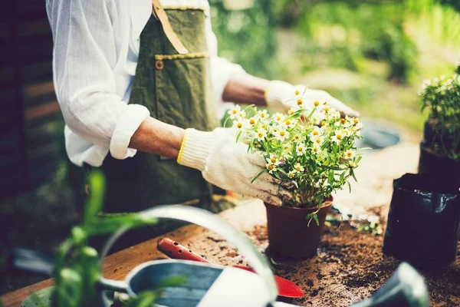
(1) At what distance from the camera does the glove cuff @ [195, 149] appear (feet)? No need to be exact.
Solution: 4 feet
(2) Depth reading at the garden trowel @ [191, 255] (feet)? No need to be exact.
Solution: 4 feet
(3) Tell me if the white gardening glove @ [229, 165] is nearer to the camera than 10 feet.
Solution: yep
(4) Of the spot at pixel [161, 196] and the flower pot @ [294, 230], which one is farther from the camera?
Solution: the spot at pixel [161, 196]
